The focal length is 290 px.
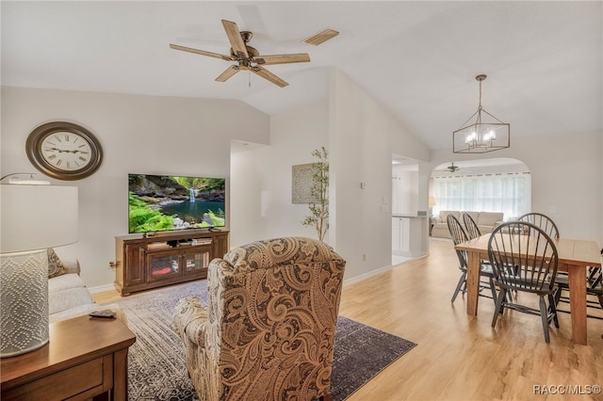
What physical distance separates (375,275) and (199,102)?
13.1 ft

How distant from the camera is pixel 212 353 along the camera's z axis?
1312mm

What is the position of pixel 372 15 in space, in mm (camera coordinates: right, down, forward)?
(680, -1770, 2738)

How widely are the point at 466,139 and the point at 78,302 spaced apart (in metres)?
4.48

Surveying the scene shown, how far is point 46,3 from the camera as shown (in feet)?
6.79

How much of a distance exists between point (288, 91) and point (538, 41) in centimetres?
322

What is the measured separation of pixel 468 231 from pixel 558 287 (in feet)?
4.32

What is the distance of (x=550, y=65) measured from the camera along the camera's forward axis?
3.51 metres

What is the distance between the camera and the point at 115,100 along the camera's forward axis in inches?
150

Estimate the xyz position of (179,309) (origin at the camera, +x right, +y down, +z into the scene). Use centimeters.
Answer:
(-75, 67, 176)

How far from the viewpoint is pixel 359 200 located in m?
4.39

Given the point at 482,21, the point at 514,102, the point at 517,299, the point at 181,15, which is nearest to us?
the point at 181,15

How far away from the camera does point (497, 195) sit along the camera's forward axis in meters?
9.03

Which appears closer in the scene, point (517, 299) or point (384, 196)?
point (517, 299)

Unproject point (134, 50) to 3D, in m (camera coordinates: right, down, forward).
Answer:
(-1.65, -1.48, 2.82)

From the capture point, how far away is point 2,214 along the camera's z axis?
95 centimetres

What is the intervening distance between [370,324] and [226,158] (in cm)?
345

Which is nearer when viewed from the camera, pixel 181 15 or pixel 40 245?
pixel 40 245

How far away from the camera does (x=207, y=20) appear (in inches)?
98.4

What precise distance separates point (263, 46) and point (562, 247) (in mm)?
3836

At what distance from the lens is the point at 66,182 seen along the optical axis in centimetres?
348

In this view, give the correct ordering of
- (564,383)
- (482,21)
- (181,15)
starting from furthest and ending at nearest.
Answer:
1. (482,21)
2. (181,15)
3. (564,383)

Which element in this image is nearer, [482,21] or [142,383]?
[142,383]
